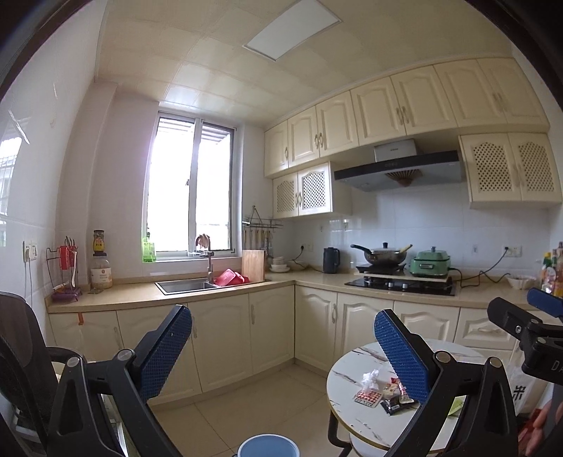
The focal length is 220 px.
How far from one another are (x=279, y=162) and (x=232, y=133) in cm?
67.5

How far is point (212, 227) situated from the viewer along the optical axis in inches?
82.49

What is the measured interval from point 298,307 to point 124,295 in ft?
4.239

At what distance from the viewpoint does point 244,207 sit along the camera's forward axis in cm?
218.2

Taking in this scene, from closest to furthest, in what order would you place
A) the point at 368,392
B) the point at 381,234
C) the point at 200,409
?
the point at 368,392 < the point at 200,409 < the point at 381,234

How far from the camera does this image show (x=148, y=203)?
1.633m

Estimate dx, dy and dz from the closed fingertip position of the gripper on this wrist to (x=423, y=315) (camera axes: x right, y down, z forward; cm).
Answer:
(78.6, 35.2, 89.4)

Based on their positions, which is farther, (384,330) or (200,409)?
(200,409)

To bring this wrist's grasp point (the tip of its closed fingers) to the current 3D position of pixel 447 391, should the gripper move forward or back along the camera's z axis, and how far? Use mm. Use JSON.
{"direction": "back", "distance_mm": 85}

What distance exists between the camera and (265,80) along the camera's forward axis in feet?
4.889

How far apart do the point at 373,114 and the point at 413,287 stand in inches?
49.40

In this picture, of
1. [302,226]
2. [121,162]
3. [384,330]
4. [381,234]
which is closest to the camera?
[384,330]

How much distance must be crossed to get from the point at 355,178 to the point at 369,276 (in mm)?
730

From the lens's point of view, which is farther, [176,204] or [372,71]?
[176,204]

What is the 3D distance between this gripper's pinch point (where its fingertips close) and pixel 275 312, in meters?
1.574

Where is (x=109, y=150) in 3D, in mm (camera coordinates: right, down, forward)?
(-1411, -783, 1267)

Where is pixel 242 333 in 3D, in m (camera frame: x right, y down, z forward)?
(-0.277, 0.596, 1.435)

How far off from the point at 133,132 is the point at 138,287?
130.1 centimetres

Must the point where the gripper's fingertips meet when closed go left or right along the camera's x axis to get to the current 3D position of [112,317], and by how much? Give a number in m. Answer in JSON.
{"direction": "left", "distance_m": 0.891}

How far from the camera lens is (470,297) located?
84.3 cm

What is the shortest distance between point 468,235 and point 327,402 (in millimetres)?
1567

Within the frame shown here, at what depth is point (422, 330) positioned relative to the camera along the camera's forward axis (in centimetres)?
102.2

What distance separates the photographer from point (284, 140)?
2130mm

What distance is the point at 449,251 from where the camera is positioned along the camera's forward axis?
4.457 ft

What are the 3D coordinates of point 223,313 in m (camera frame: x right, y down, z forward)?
(-0.377, 0.425, 1.337)

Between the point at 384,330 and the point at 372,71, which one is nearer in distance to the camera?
the point at 384,330

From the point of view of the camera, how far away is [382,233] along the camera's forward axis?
5.949ft
